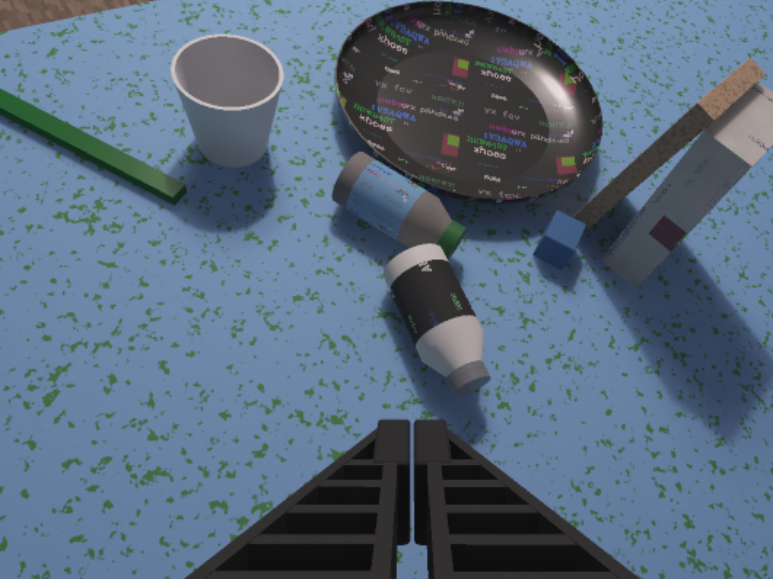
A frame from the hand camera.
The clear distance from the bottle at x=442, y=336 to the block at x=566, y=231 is 9.5 cm.
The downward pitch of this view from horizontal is 57 deg.
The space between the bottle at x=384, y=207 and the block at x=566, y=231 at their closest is 6.8 cm.
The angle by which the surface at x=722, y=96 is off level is 10 deg.
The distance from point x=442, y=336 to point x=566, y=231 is 17.0 cm.
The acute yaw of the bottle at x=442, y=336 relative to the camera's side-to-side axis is 68 deg.
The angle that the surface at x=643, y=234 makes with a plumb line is 0 deg.
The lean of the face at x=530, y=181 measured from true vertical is 72 deg.
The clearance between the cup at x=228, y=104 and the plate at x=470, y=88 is 6.1 cm.
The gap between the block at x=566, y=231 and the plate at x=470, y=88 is 1.9 cm.
